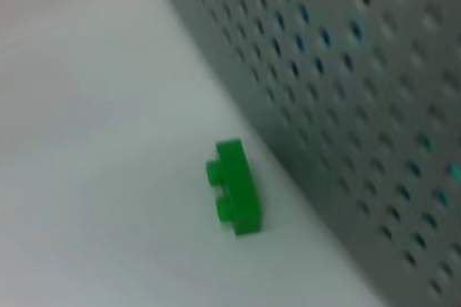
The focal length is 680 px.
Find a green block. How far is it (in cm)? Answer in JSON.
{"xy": [228, 173], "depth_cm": 23.5}
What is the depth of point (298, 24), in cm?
18.3
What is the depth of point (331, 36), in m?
0.171
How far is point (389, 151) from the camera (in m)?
0.172
